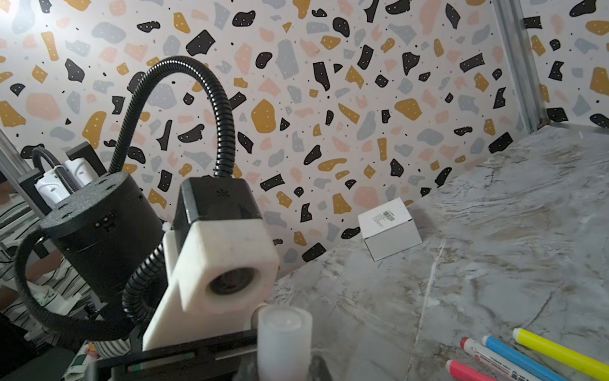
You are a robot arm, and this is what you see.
- range to point (408, 36): 0.696 m.
- sensor-to-point (79, 359) distance: 0.809 m.
- the frosted translucent pen cap seen at (283, 352) camera distance: 0.081 m.
- depth of point (334, 367): 0.459 m.
- deeper object, point (177, 271) vs point (342, 179): Point (342, 179).
- line length the frosted translucent pen cap seen at (283, 352) to point (342, 179): 0.684 m.
